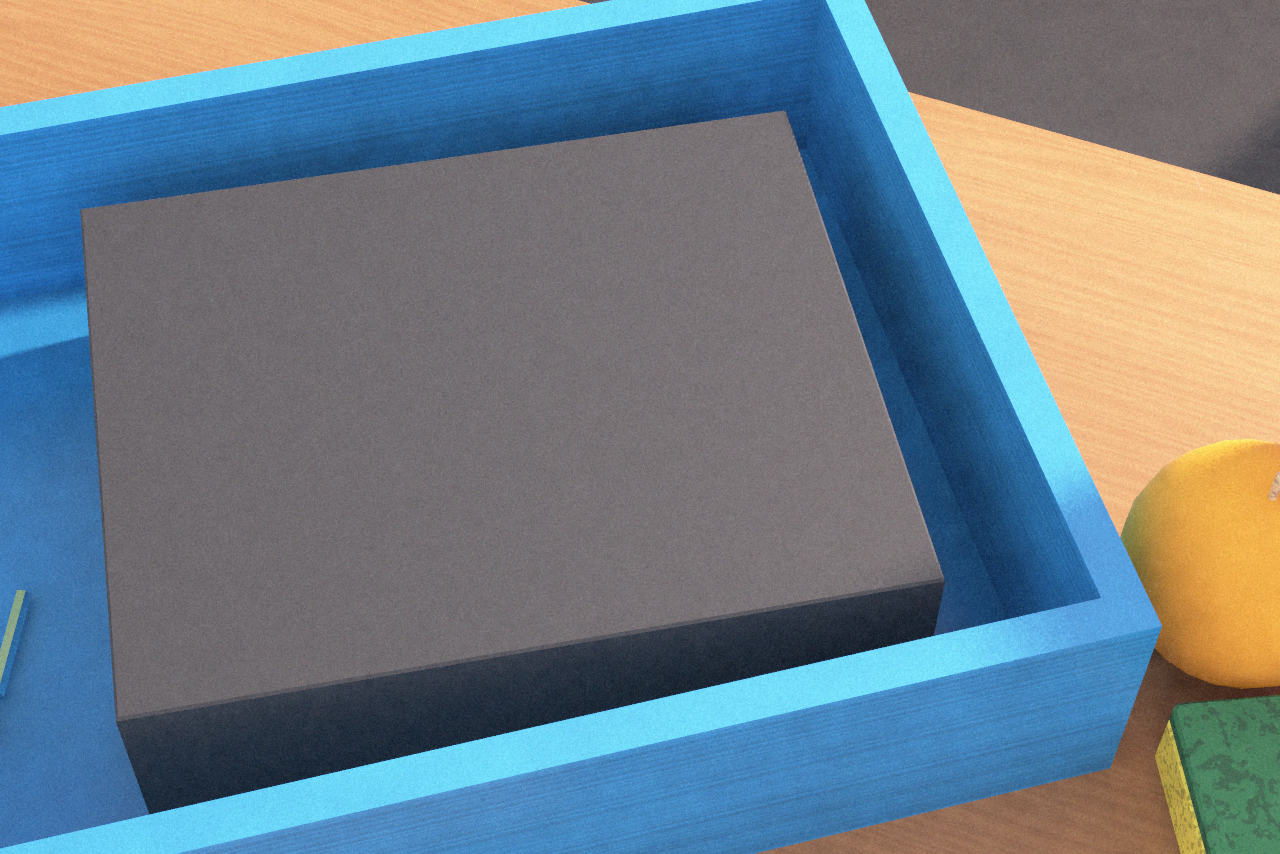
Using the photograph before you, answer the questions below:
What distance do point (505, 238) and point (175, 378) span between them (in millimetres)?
106

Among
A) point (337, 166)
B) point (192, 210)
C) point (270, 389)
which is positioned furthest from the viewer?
point (337, 166)

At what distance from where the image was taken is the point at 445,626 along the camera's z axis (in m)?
0.582

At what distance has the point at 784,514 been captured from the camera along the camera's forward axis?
60.4cm

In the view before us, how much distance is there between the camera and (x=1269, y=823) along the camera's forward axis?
23.04 inches

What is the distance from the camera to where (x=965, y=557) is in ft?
2.181

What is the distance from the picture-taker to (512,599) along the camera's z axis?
0.587 m

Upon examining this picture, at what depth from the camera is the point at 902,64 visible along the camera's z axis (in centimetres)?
210.3

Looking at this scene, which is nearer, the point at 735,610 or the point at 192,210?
the point at 735,610

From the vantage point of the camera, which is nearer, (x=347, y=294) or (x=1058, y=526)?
(x=1058, y=526)

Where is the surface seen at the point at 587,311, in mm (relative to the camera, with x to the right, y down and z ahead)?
(-15, -33, 647)

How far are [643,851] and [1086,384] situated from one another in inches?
8.77

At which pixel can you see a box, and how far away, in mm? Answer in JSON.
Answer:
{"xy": [482, 451], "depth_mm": 616}

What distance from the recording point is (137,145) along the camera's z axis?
685 millimetres

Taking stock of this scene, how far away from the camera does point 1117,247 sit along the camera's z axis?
74.4cm

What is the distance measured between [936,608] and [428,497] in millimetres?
141

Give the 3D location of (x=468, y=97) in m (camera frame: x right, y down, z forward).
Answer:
(-0.054, -0.104, 0.705)

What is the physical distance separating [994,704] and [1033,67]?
1.604 metres
